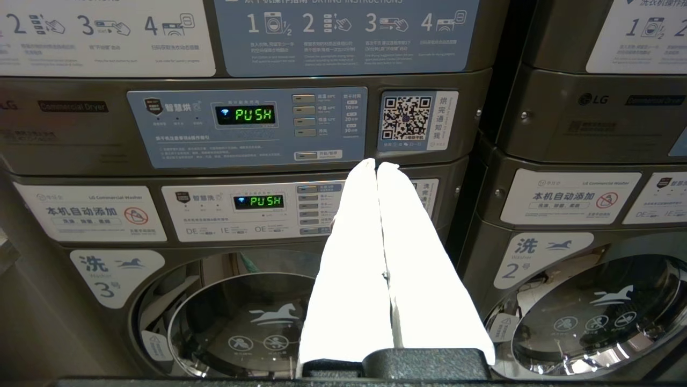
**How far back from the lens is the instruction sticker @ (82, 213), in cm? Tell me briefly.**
Its depth is about 52.1 cm.

